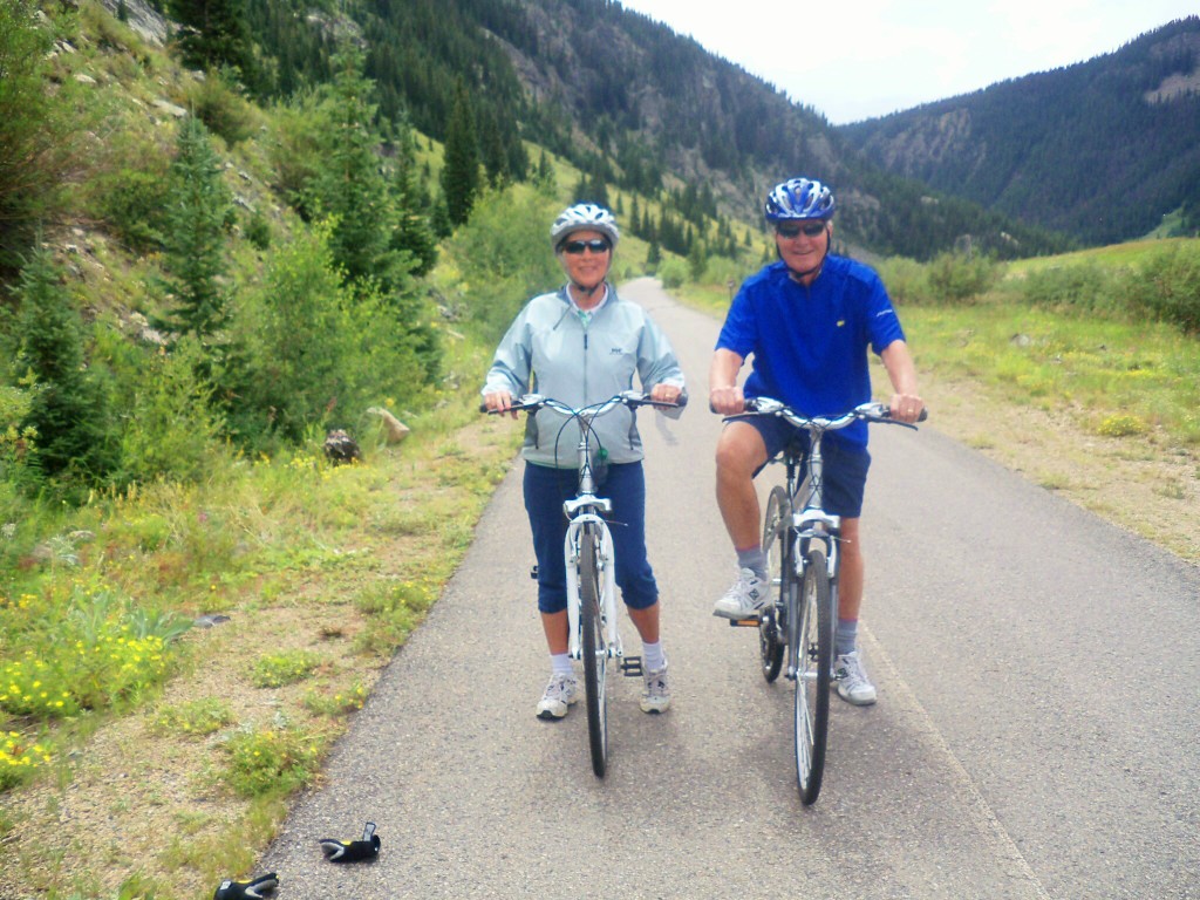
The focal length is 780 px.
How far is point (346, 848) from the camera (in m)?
2.725
